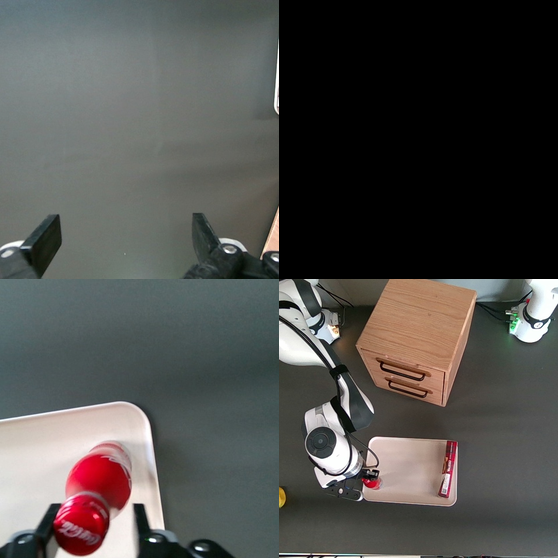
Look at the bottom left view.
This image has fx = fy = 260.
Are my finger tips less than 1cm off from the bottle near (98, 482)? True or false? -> False
